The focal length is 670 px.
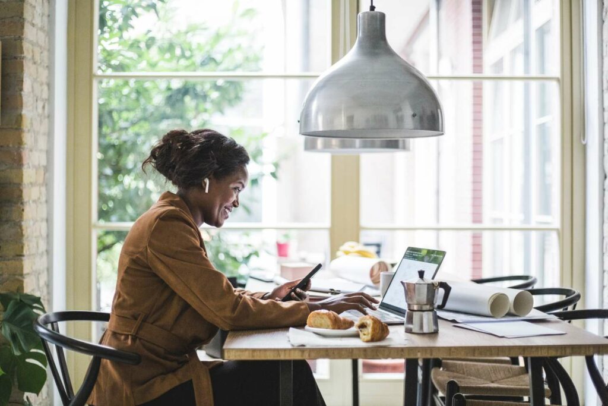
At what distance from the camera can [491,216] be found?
491cm

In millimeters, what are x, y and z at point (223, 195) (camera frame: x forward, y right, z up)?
(2365, -284, 27)

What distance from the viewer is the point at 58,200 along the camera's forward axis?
3.57 meters

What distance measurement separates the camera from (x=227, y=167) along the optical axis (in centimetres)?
235

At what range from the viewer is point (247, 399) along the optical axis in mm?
2143

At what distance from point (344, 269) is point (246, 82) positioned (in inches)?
56.7

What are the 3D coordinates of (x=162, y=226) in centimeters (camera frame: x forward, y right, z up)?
(211, -45, -7)

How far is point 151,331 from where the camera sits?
6.85ft

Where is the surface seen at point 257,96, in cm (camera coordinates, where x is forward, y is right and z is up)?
(392, -27, 63)

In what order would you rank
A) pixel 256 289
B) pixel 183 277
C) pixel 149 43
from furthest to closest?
1. pixel 149 43
2. pixel 256 289
3. pixel 183 277

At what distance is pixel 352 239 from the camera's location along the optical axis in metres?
3.74

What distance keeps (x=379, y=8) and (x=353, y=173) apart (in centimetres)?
103

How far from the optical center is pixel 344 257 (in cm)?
314

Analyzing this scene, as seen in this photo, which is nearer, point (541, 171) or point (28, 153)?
point (28, 153)

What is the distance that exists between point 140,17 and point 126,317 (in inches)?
89.8

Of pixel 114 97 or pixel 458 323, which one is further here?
pixel 114 97

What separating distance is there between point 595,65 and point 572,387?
1977 mm

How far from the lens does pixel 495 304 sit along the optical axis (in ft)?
7.07

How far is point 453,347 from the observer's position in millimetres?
1727

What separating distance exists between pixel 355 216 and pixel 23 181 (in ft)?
5.65

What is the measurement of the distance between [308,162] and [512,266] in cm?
156

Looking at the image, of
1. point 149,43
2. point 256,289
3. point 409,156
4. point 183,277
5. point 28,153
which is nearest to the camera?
point 183,277
